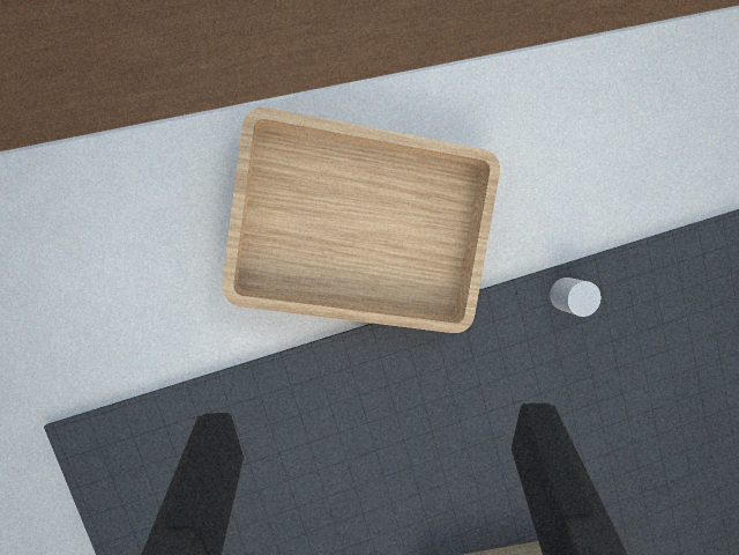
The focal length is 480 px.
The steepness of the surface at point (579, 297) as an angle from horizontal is 0°.
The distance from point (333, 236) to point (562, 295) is 0.12 m.
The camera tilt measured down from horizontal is 79°.
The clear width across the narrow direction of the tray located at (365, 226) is 0.08 m.
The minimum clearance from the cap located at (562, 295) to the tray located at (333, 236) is 0.05 m.
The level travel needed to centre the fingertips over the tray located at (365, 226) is 0.05 m.
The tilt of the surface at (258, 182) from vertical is 89°.
